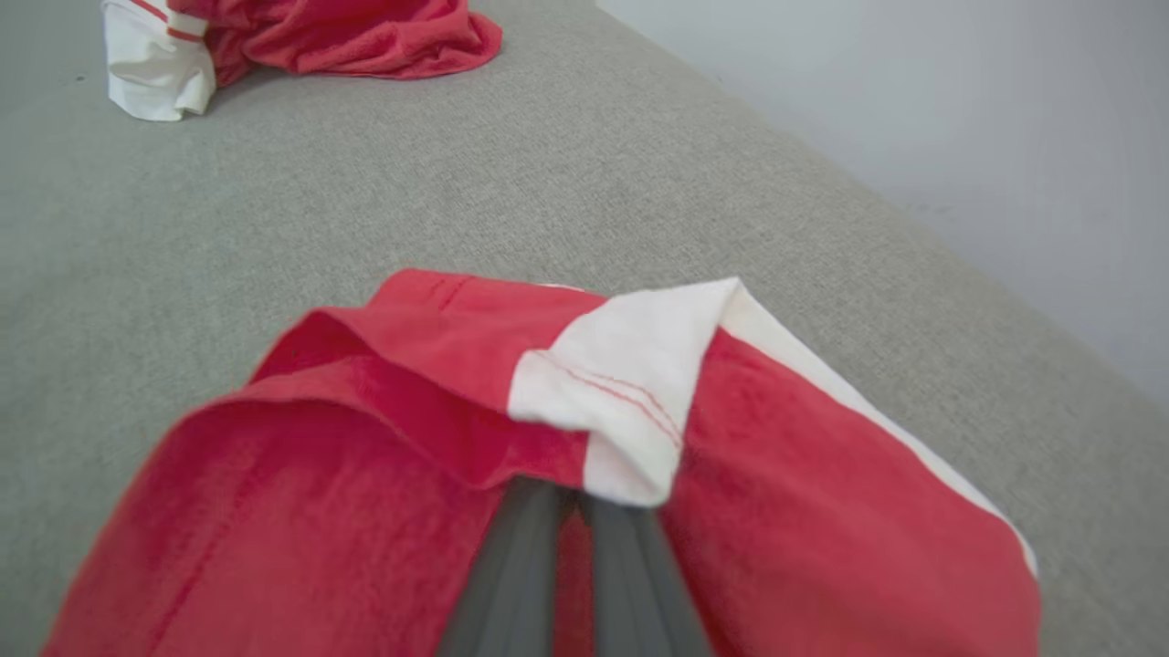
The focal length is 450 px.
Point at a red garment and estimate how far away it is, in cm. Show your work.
Pixel: (404, 39)
Edge pixels: (206, 43), (500, 43)
Span in the image = 500 - 206 = 294 px
Physical span ~ 15.2 cm
Distance from the camera = focal length * physical span / span in the image = 450 * 15.2 / 294 = 23.3 cm
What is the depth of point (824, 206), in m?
0.198
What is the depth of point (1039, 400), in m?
0.149
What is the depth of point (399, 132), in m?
0.210
